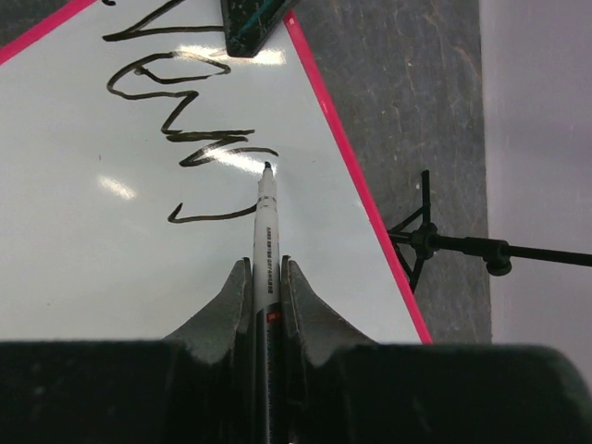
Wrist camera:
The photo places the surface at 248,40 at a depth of 18.1 cm.
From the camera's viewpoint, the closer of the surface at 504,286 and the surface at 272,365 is the surface at 272,365.
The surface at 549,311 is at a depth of 60.0 cm.
